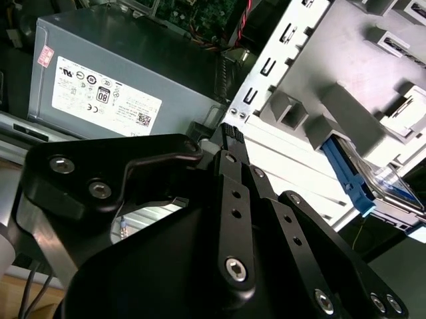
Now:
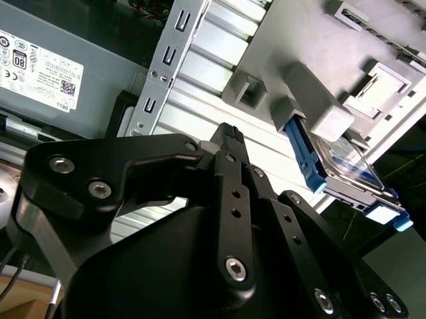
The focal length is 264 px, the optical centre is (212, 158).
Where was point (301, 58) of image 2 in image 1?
[339, 80]
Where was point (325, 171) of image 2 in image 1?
[372, 193]
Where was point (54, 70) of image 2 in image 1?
[134, 104]
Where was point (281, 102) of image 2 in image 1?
[317, 121]
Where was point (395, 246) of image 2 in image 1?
[404, 251]
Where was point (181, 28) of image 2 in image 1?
[265, 73]
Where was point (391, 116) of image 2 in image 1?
[421, 134]
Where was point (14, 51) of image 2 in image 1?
[99, 88]
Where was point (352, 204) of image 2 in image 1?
[395, 224]
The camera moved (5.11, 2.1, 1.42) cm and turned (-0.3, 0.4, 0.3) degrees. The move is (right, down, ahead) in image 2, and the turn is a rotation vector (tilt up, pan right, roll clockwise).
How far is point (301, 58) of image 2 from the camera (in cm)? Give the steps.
Same point in image 1: (339, 80)
Lens distortion: small
Corrected for the turn = (339, 80) rotated by (0.3, -0.4, -0.3) degrees = (337, 78)
Parallax in x = 337 − 301 = 36 px
Pixels from centre = 337 − 212 = 125 px
Depth = (focal length × move right − pixels from centre × move ahead) ÷ parallax = (264 × 5.11 − 125 × 1.42) ÷ 36 = (1349.04 − 177.5) ÷ 36 = 1171.54 ÷ 36 = 32.5 cm
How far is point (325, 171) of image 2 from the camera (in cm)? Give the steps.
Same point in image 1: (372, 193)
Lens distortion: small
Corrected for the turn = (372, 193) rotated by (0.3, -0.4, -0.3) degrees = (370, 191)
Parallax in x = 370 − 325 = 45 px
Pixels from centre = 370 − 212 = 158 px
Depth = (focal length × move right − pixels from centre × move ahead) ÷ parallax = (264 × 5.11 − 158 × 1.42) ÷ 45 = (1349.04 − 224.36) ÷ 45 = 1124.68 ÷ 45 = 25.0 cm
